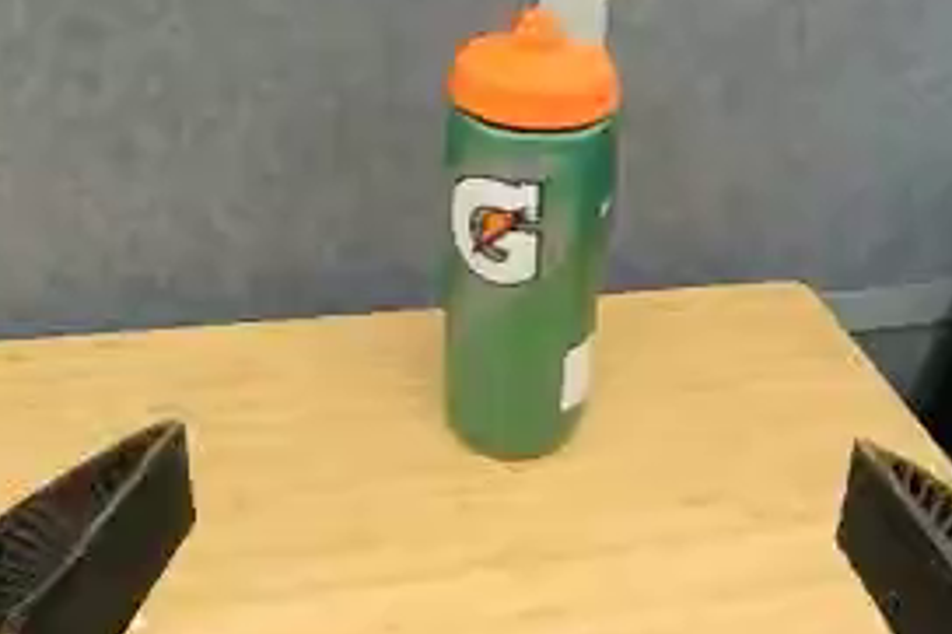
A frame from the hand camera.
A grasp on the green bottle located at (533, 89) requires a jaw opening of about 69 millimeters.
